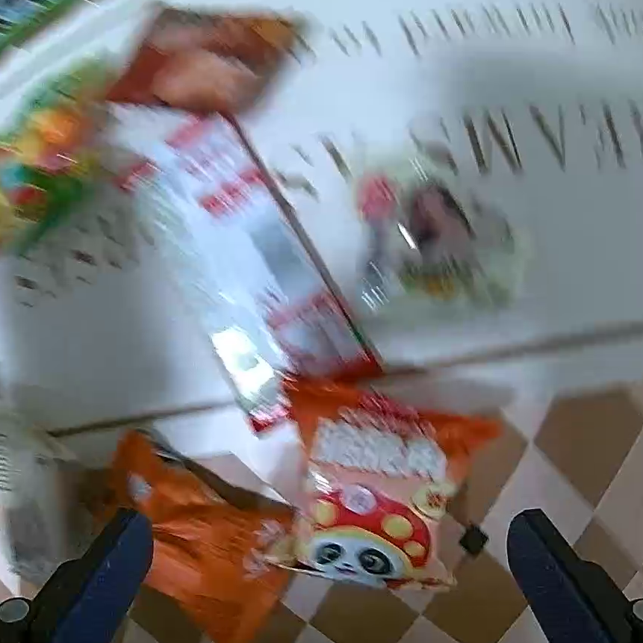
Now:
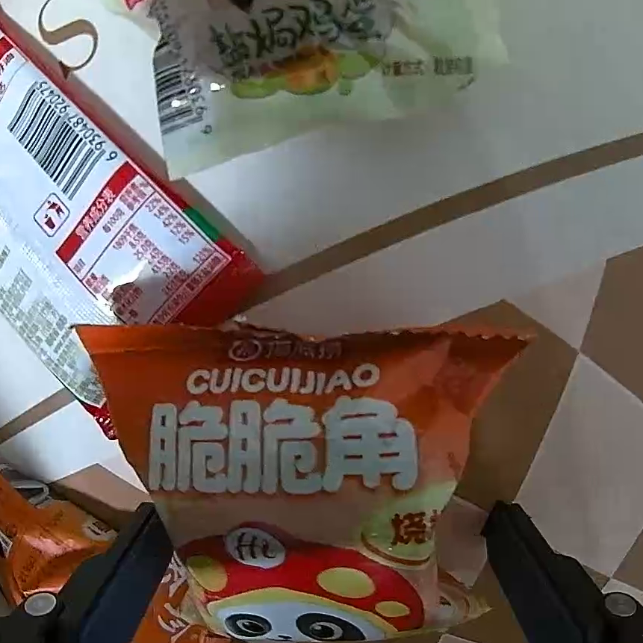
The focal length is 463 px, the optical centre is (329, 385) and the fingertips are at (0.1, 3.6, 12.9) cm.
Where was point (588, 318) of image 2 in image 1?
[540, 425]
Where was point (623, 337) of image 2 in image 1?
[559, 439]
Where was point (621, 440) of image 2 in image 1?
[550, 500]
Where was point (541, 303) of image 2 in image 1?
[515, 413]
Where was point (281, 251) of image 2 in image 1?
[394, 362]
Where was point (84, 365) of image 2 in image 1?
[264, 391]
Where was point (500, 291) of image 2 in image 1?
[497, 403]
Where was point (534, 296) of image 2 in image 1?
[512, 409]
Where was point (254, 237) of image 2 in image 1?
[383, 352]
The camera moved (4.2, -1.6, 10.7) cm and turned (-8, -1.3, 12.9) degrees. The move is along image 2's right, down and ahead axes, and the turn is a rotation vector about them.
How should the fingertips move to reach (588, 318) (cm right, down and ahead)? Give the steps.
Match in image 1: (540, 425)
Lens distortion: large, but it mostly cancels out here
Corrected for the turn = (540, 425) rotated by (8, 1.3, -12.9) degrees = (550, 311)
Shift in x = 550 - 588 = -38 px
Pixels from centre = 550 - 329 = 221 px
Depth = (focal length * move right - pixels from centre * move ahead) / shift = (463 * 4.2 - 221 * 10.7) / (-38) = (1944.6 - 2364.7) / (-38) = -420.1 / (-38) = 11.1 cm
Right of the camera: about 7.1 cm
Down from the camera: about -1.8 cm
From the fingertips = (right, down, depth) - fingertips = (7.1, -1.8, 11.1) - (0.1, 3.6, 12.9) = (7.0, -5.4, -1.8) cm
Between the fingers? no
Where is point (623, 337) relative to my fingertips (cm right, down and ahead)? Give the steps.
Match in image 1: (559, 439)
Lens distortion: too large to triangulate
Estimated depth: about 11.1 cm
Right of the camera: about 8.3 cm
Down from the camera: about -1.3 cm
From the fingertips = (right, down, depth) - fingertips = (8.3, -1.3, 11.1) - (0.1, 3.6, 12.9) = (8.2, -4.9, -1.8) cm
Between the fingers? no
